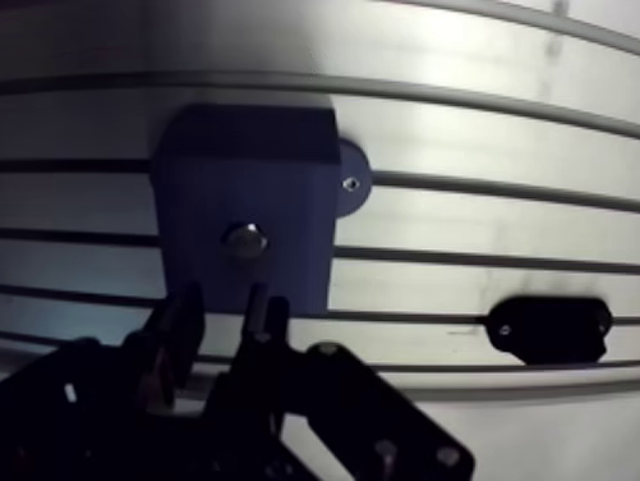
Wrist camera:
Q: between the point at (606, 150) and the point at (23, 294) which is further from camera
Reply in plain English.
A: The point at (23, 294), I'd say.
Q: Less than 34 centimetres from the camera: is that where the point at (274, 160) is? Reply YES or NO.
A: YES
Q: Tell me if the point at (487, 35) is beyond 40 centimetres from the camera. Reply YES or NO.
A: NO
